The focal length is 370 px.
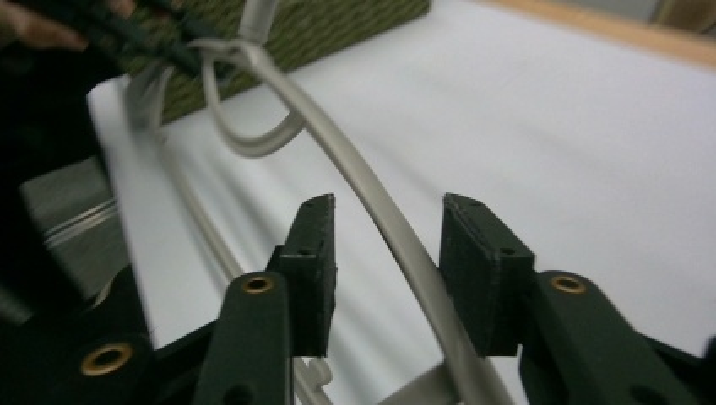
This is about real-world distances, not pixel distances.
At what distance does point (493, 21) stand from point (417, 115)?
0.210m

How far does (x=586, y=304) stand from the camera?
65 millimetres

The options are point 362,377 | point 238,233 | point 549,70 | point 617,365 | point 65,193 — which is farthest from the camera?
point 65,193

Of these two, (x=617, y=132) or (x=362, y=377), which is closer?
(x=362, y=377)

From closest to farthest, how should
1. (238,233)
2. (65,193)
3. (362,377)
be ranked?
(362,377) < (238,233) < (65,193)

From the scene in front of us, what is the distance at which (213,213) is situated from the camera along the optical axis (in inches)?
11.66

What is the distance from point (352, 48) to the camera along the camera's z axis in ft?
1.498

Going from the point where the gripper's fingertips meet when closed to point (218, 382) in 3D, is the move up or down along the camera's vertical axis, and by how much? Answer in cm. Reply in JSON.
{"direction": "down", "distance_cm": 1.8}

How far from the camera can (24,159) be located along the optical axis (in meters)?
0.375

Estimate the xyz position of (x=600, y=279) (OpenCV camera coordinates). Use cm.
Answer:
(14.2, 4.5, 21.3)

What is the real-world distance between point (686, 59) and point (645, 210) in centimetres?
23.3

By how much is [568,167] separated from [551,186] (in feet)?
0.080

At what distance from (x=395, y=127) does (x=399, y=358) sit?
0.678 ft

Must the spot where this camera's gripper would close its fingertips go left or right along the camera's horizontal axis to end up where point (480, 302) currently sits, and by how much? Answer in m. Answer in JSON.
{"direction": "right", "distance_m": 0.018}

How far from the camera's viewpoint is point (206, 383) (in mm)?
49

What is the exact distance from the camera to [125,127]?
0.406m

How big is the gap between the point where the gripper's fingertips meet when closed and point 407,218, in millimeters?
154

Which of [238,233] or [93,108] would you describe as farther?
[93,108]

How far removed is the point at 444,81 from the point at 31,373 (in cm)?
42.6

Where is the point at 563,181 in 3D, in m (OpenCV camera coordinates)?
(0.150, -0.015, 0.266)

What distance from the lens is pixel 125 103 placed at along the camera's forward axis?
17.48 inches

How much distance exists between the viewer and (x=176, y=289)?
0.825ft

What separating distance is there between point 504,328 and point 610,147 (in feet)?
0.888

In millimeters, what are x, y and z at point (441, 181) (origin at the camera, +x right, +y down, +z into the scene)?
(65, -16, 284)

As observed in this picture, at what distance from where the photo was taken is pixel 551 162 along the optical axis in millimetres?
279

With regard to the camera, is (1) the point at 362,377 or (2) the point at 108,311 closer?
(1) the point at 362,377

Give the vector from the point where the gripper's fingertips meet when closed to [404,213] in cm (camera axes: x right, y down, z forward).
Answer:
(2.5, 0.2, 15.5)
